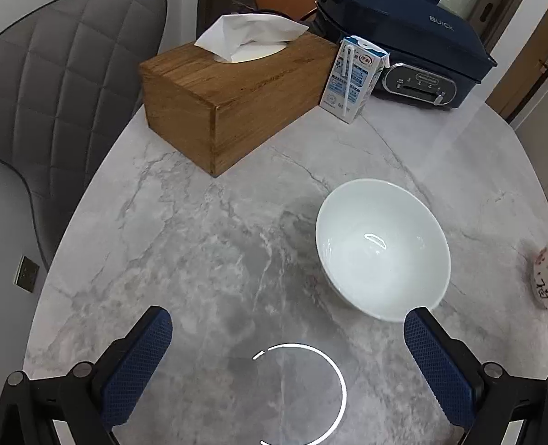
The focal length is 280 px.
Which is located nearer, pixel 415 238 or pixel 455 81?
pixel 415 238

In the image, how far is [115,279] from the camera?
0.700 feet

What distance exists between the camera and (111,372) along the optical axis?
0.210 feet

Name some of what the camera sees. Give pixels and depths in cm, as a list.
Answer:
- white bowl (384, 250): 24.5 cm

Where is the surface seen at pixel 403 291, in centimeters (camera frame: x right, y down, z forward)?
(10.8, 5.8, 21.4)

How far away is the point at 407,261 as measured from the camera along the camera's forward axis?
23.4 centimetres

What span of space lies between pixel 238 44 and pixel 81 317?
288 millimetres

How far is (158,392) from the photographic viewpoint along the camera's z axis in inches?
6.85

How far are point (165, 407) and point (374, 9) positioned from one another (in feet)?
1.540

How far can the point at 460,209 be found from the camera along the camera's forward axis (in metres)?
0.320

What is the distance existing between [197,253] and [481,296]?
319 millimetres

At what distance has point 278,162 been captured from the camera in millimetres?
306

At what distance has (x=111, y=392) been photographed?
0.060m

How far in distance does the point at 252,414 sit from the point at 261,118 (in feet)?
0.883

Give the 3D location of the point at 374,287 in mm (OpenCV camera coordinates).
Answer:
(85, 56, 225)

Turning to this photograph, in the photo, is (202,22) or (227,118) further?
(202,22)

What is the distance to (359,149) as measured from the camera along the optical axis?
0.337 m

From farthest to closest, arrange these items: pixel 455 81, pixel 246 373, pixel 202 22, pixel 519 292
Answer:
pixel 202 22
pixel 455 81
pixel 519 292
pixel 246 373
